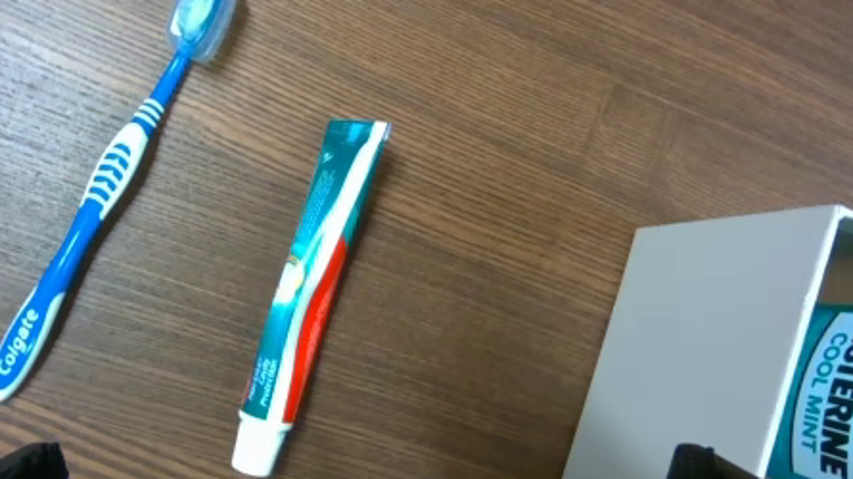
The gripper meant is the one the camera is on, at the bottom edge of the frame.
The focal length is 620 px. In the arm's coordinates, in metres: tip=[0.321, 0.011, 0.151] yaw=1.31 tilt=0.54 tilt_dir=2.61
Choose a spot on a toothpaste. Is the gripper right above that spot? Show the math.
Toothpaste: at (298, 319)
Where the gripper would land: (306, 365)
Offset right in the picture ≈ -0.004 m
Offset up in the picture ≈ 0.018 m
Picture right, in the arm's axes = (cos(yaw), sin(yaw)) = (cos(1.31), sin(1.31)) = (0.258, 0.966)
Picture up, in the arm's axes = (-sin(yaw), cos(yaw)) = (-0.966, 0.258)
Move = offset right × picture right + offset up × picture up = -0.004 × (0.258, 0.966) + 0.018 × (-0.966, 0.258) = (-0.018, 0.001) m
Target = tip + move = (0.321, 0.011) + (-0.018, 0.001) = (0.303, 0.012) m
Length of the move = √((-0.018)² + 0.001²) = 0.018 m
Lined up (within 0.02 m)? 0.018 < 0.02, so yes
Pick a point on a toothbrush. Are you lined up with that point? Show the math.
Toothbrush: at (200, 22)
Where the gripper would land: (306, 365)
Offset right in the picture ≈ -0.043 m
Offset up in the picture ≈ 0.128 m
Picture right, in the arm's axes = (cos(yaw), sin(yaw)) = (cos(1.31), sin(1.31)) = (0.258, 0.966)
Picture up, in the arm's axes = (-sin(yaw), cos(yaw)) = (-0.966, 0.258)
Move = offset right × picture right + offset up × picture up = -0.043 × (0.258, 0.966) + 0.128 × (-0.966, 0.258) = (-0.135, -0.009) m
Target = tip + move = (0.321, 0.011) + (-0.135, -0.009) = (0.186, 0.002) m
Length of the move = √((-0.135)² + (-0.009)²) = 0.135 m
Lined up (within 0.02 m)? 0.135 ≥ 0.02, so no
